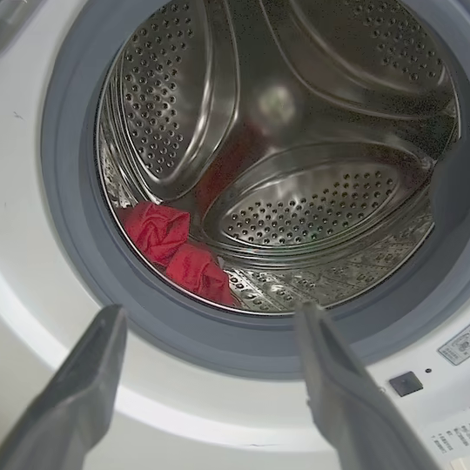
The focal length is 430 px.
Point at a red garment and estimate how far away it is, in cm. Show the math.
Position in the image: (192, 273)
Edges: (172, 257), (228, 286)
Span in pixels = √((228 - 172)² + (286 - 257)²) = 63 px
True span ≈ 7.8 cm
Depth = focal length × true span / span in pixels = 430 × 7.8 / 63 = 53.2 cm
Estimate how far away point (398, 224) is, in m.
0.700
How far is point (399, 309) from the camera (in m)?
0.359
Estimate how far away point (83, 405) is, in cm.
8.2
